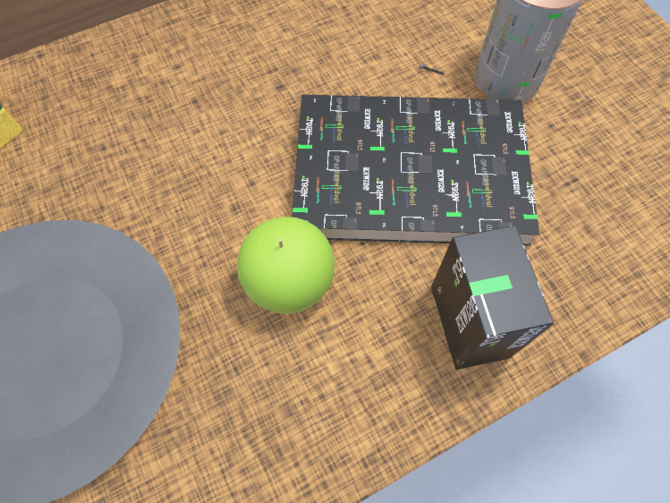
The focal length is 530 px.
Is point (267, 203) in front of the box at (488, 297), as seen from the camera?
No.
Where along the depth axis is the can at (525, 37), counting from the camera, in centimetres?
43.9
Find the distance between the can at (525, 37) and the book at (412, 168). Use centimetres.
14.2
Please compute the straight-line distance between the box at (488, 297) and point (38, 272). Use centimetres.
36.6
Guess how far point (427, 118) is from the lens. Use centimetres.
48.5
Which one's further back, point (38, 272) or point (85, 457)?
point (38, 272)
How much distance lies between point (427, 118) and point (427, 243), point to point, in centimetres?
12.0
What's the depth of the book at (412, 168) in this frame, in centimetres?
46.3
